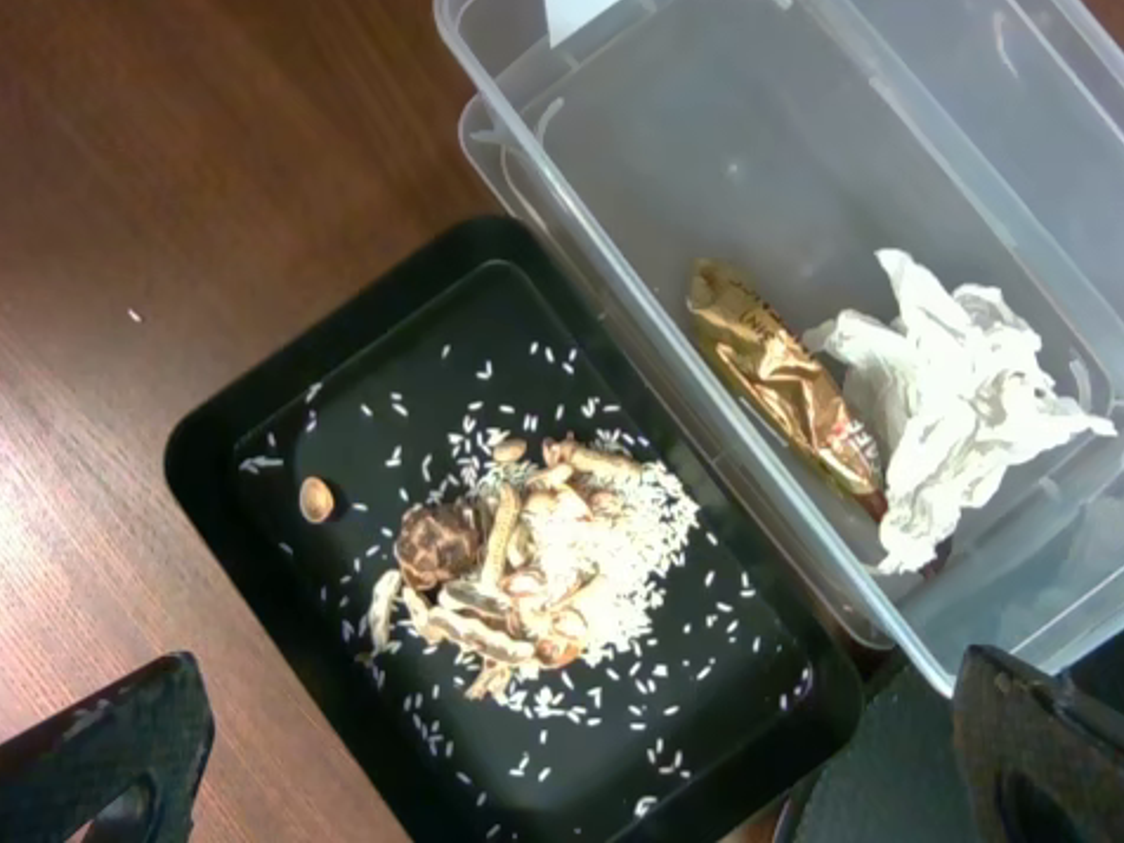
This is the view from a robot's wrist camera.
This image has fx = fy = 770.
Physically, the foil wrapper @ (775, 383) is about 12 cm in length.
The foil wrapper @ (775, 383) lies at a distance from the white tissue @ (964, 395) of about 8 cm.
The white tissue @ (964, 395) sits 31 cm from the camera.
A grasp on the foil wrapper @ (775, 383) requires a jaw opening of about 3 cm.
The foil wrapper @ (775, 383) is at a depth of 33 cm.
